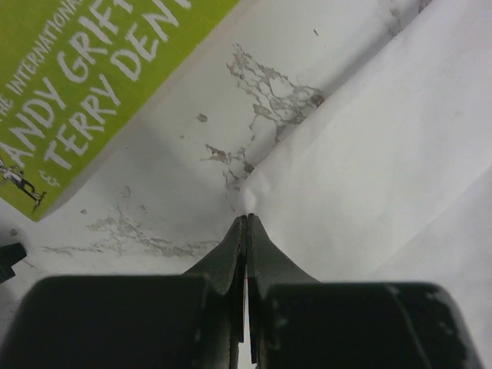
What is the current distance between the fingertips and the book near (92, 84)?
~8.9 centimeters

